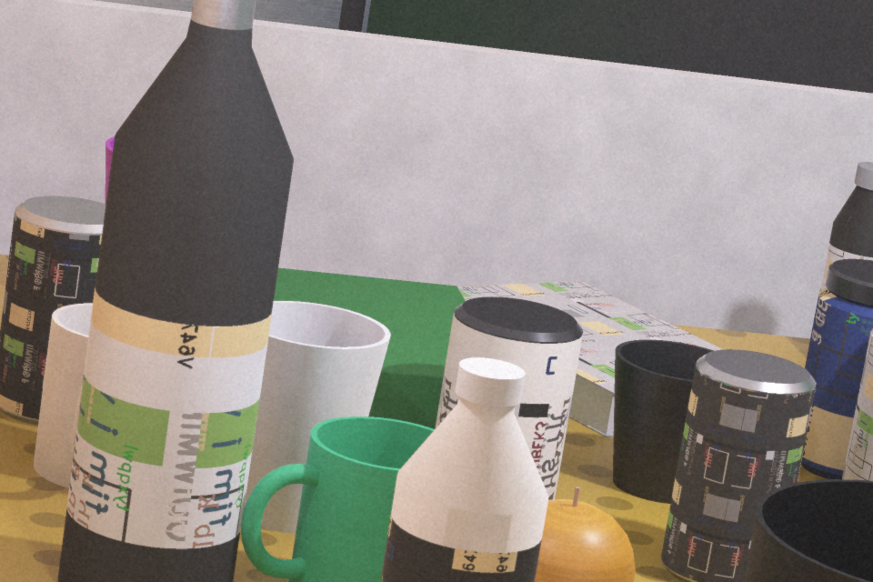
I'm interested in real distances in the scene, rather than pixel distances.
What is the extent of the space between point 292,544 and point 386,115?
70.5 cm

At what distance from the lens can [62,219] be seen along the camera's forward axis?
6.026 ft

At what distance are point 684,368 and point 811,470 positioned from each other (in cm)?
11.8

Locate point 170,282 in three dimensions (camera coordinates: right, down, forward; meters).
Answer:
(-0.128, -0.004, 1.556)

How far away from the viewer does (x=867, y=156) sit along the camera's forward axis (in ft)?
8.07

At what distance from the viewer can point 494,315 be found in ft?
5.99

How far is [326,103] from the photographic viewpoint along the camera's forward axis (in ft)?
7.82

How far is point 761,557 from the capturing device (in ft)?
5.21

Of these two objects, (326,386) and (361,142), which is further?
(361,142)

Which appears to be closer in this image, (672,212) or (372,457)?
(372,457)

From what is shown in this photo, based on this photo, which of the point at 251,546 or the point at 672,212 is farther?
the point at 672,212

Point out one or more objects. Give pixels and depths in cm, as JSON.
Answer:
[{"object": "bottle", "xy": [470, 490], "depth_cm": 144.3}, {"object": "can", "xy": [733, 458], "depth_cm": 174.4}]

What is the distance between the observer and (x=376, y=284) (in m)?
2.06

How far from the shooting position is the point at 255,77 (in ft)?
5.13

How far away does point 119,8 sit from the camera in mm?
2341

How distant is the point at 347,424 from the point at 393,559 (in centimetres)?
22.1

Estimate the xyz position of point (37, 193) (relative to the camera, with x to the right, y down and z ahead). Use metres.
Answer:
(-0.291, -0.071, 2.370)

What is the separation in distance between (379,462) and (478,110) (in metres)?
0.74
